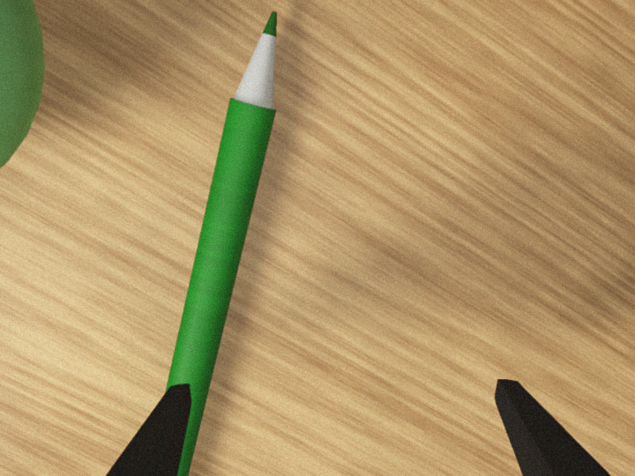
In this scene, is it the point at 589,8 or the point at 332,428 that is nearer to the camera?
the point at 589,8

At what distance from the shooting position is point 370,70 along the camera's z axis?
0.448 feet

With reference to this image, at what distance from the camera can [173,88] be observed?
0.136 metres

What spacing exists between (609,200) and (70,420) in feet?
0.510

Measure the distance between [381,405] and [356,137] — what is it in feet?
0.243

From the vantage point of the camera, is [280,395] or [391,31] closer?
[391,31]

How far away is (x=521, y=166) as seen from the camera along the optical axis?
14.3 centimetres

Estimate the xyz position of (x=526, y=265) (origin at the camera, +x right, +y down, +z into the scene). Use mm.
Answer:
(55, 7, 149)

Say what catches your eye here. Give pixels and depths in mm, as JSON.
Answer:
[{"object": "pen", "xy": [224, 232], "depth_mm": 134}]

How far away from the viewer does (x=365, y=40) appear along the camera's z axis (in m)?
0.135

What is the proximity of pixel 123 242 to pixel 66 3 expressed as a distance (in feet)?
0.189

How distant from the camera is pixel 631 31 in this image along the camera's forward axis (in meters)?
0.136

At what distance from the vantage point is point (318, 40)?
13.5 cm

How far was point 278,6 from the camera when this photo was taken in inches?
5.22

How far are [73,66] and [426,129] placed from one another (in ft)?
0.281

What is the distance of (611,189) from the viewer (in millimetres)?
145

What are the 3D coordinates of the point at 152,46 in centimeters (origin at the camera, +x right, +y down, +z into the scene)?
(-3.9, -4.5, 13.4)
